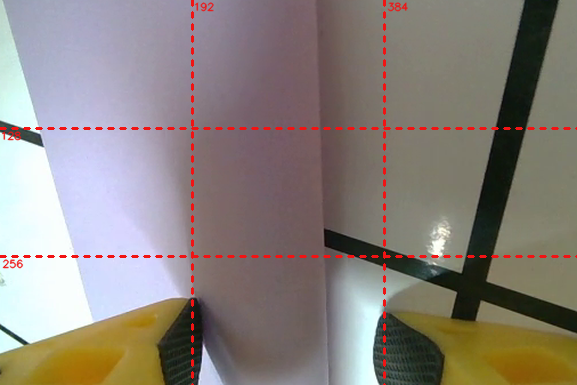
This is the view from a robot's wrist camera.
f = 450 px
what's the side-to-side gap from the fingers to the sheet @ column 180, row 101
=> Roughly 22 mm left.
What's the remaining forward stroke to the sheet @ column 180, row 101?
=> About 6 mm, forward only.
